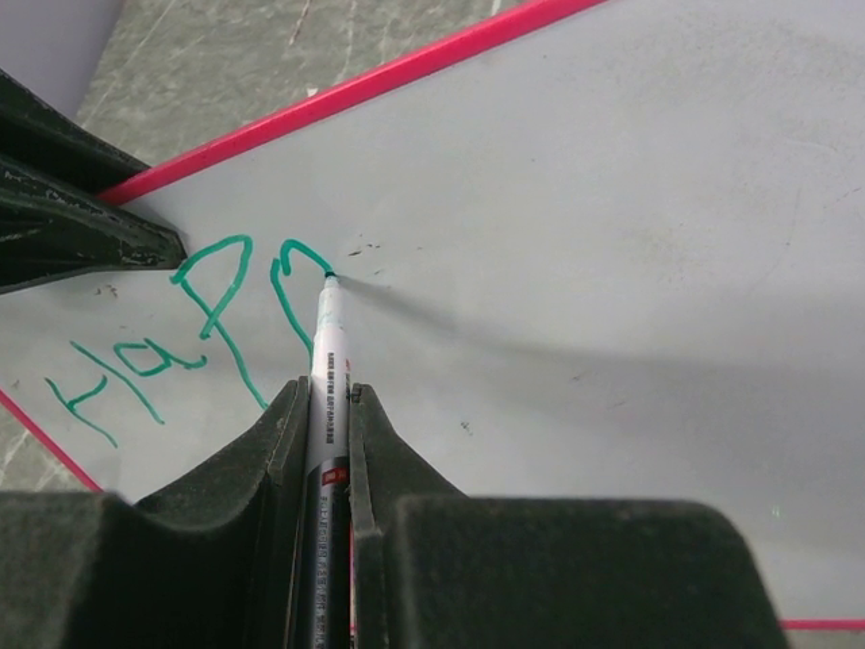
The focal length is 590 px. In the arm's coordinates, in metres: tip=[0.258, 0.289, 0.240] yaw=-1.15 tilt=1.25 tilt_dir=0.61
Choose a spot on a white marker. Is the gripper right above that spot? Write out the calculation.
White marker: at (325, 510)
Where the gripper would land: (447, 435)
Gap right in the image ≈ 0.019 m, ignoring height (the point only appears left of the landing spot because of the viewpoint)
Gap up in the image ≈ -0.028 m
Image right, in the arm's axes = (cos(yaw), sin(yaw)) = (cos(-1.15), sin(-1.15)) = (0.408, -0.913)
Image up, in the arm's axes = (-sin(yaw), cos(yaw)) = (0.913, 0.408)
Move = gap right × image right + gap up × image up = 0.019 × (0.408, -0.913) + (-0.028) × (0.913, 0.408) = (-0.018, -0.029) m
Goal = tip + move = (0.258, 0.289) + (-0.018, -0.029) = (0.240, 0.260) m
Length of the move = √((-0.018)² + (-0.029)²) = 0.034 m
Lined up (within 0.02 m)? 0.034 ≥ 0.02, so no
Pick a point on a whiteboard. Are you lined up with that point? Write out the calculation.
Whiteboard: at (607, 217)
Where the gripper would land: (447, 435)
Gap right in the image ≈ 0.068 m
Gap up in the image ≈ 0.049 m
Image right, in the arm's axes = (cos(yaw), sin(yaw)) = (cos(-1.15), sin(-1.15)) = (0.408, -0.913)
Image up, in the arm's axes = (-sin(yaw), cos(yaw)) = (0.913, 0.408)
Move = gap right × image right + gap up × image up = 0.068 × (0.408, -0.913) + 0.049 × (0.913, 0.408) = (0.072, -0.042) m
Goal = tip + move = (0.258, 0.289) + (0.072, -0.042) = (0.330, 0.247) m
Length of the move = √(0.072² + (-0.042)²) = 0.083 m
Lined up (within 0.02 m)? 0.083 ≥ 0.02, so no
